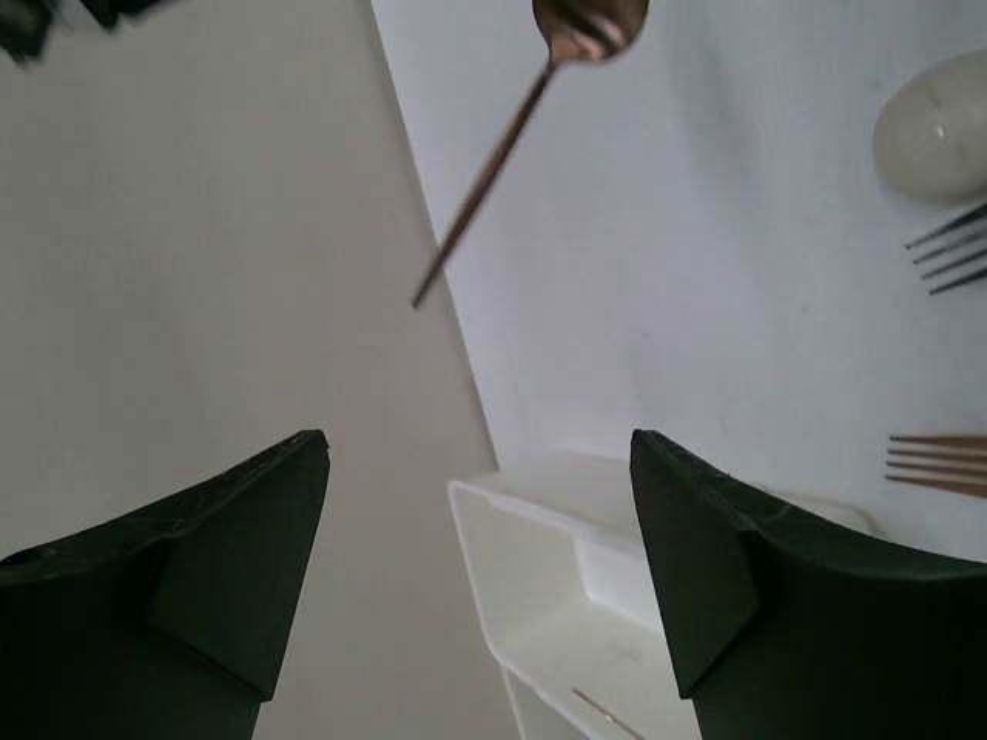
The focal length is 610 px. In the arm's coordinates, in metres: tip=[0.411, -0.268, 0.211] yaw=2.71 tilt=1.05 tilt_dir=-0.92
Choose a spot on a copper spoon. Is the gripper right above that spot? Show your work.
Copper spoon: at (580, 30)
Going straight down, the gripper lands at: (872, 301)
Gap right in the image ~ -0.030 m
Gap up in the image ~ 0.092 m
Image right, in the arm's axes = (cos(yaw), sin(yaw)) = (cos(2.71), sin(2.71)) = (-0.908, 0.418)
Image up, in the arm's axes = (-sin(yaw), cos(yaw)) = (-0.418, -0.908)
Move = gap right * image right + gap up * image up = -0.030 * (-0.908, 0.418) + 0.092 * (-0.418, -0.908) = (-0.011, -0.096) m
Target = tip + move = (0.411, -0.268) + (-0.011, -0.096) = (0.400, -0.364) m
Length of the move = sqrt((-0.011)**2 + (-0.096)**2) = 0.097 m
Lined up (within 0.02 m)? 0.097 >= 0.02, so no
